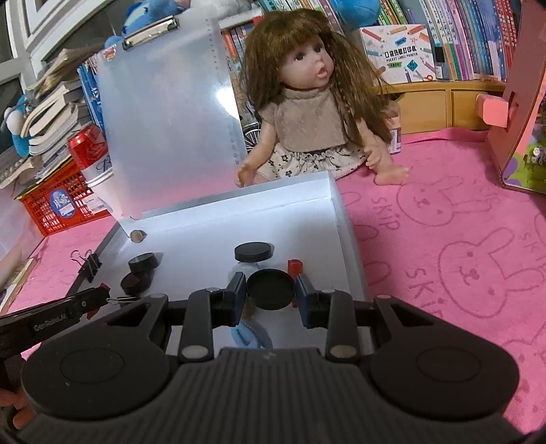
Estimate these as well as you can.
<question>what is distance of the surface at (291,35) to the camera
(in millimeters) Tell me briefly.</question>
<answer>Somewhere near 222 mm.</answer>
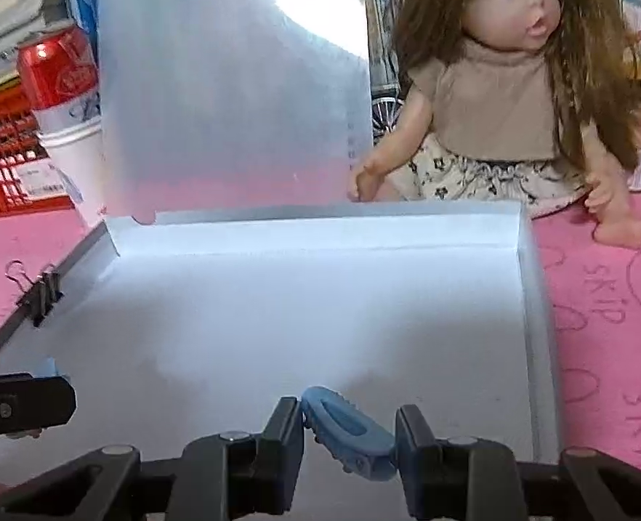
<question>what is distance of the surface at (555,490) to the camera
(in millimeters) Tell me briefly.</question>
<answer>Somewhere near 80 mm.</answer>
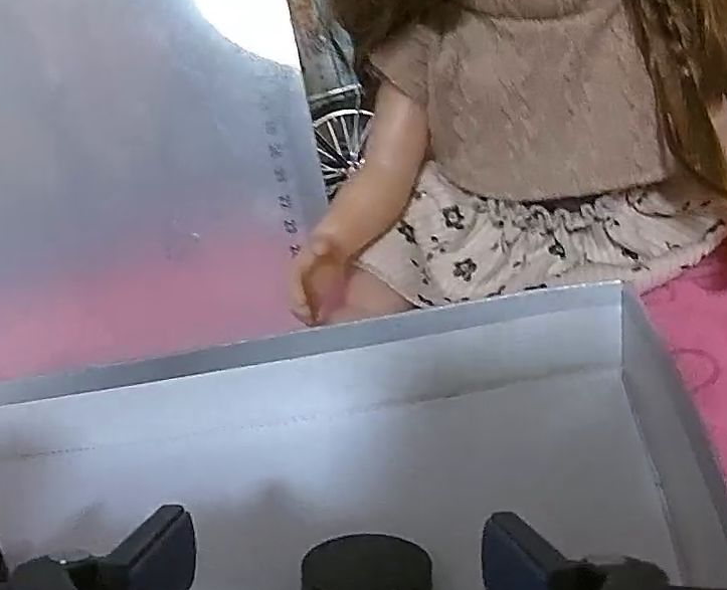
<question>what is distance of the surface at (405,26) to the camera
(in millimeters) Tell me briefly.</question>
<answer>Somewhere near 267 mm.</answer>
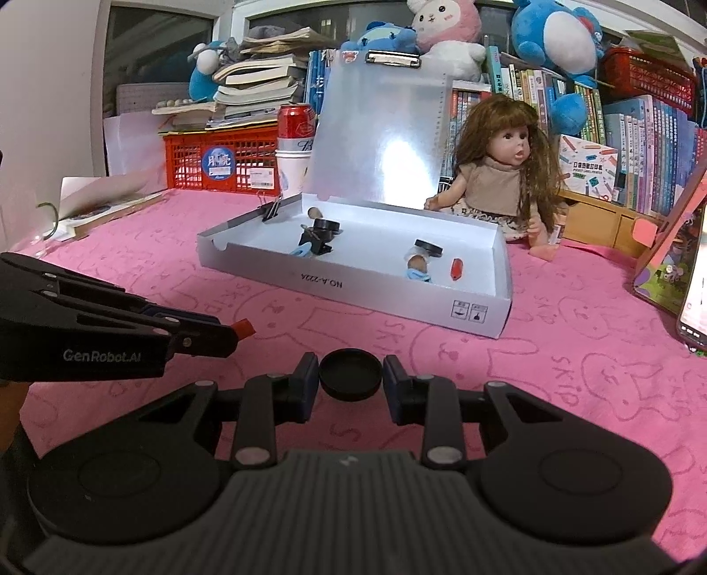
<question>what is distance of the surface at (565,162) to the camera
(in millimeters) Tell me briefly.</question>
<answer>Somewhere near 454 mm.</answer>
